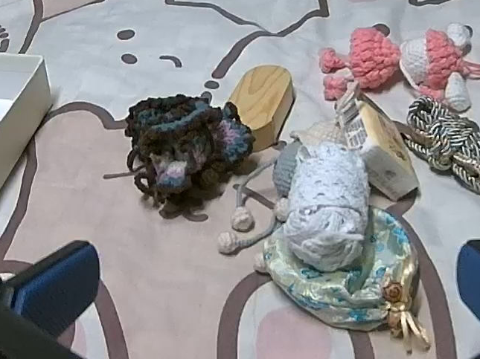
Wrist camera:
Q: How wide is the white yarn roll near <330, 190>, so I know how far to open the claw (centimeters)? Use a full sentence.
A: From the image, the width of the white yarn roll near <330, 190> is estimated at 4.6 cm.
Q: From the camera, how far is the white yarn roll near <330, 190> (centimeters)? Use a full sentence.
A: Looking through the camera, the white yarn roll near <330, 190> is about 30.5 cm away.
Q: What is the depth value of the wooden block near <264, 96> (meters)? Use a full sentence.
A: The range from the camera to the wooden block near <264, 96> is 0.450 m.
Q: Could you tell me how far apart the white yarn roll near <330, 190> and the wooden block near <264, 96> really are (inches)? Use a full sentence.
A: The vector from the white yarn roll near <330, 190> to the wooden block near <264, 96> has a length of 6.3 in.
